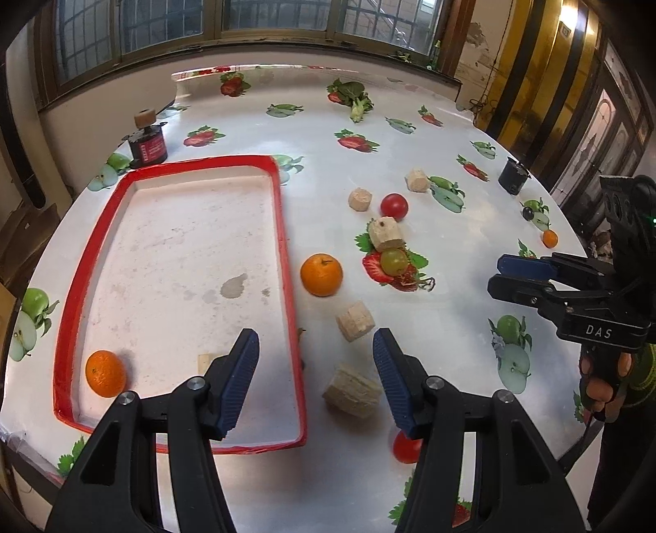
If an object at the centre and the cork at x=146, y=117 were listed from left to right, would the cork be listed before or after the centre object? before
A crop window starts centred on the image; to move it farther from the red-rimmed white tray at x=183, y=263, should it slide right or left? right
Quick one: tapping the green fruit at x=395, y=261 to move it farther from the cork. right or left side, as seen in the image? left
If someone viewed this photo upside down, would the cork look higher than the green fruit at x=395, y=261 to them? no
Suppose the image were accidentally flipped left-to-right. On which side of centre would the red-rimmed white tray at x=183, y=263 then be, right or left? right
